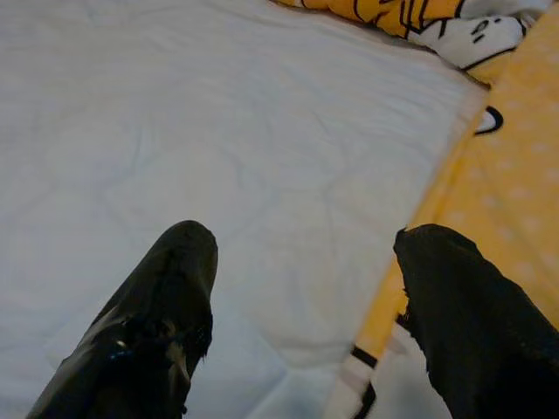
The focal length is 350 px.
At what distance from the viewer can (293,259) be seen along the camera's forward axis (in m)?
0.246

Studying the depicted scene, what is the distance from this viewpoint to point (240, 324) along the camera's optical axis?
22.2 centimetres

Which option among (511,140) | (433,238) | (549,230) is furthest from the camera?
(511,140)

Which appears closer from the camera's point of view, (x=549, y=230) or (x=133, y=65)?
(x=549, y=230)

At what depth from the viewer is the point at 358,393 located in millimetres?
201

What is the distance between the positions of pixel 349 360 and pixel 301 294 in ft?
0.159

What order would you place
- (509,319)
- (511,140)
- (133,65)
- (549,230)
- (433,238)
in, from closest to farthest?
(509,319) → (433,238) → (549,230) → (511,140) → (133,65)

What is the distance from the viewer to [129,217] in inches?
10.91

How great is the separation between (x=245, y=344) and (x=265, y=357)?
0.014 meters

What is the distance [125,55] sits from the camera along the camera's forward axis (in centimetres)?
47.6

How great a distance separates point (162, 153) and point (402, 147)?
22.1 centimetres

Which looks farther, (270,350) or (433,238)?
(270,350)

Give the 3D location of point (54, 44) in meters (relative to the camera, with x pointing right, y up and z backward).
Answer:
(-0.328, 0.239, -0.509)

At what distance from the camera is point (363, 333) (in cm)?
21.2

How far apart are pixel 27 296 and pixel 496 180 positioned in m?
0.330

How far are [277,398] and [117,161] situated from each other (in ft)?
0.802

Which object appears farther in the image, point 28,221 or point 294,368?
point 28,221

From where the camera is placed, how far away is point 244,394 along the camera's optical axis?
207 millimetres

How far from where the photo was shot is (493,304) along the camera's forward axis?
0.214 feet

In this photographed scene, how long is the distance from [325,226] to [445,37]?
12.10 inches

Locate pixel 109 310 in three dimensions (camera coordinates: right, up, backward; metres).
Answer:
(-0.033, -0.020, -0.067)

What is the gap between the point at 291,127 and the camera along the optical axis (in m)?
0.348

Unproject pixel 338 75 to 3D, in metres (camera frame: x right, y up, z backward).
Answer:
(0.069, 0.156, -0.415)
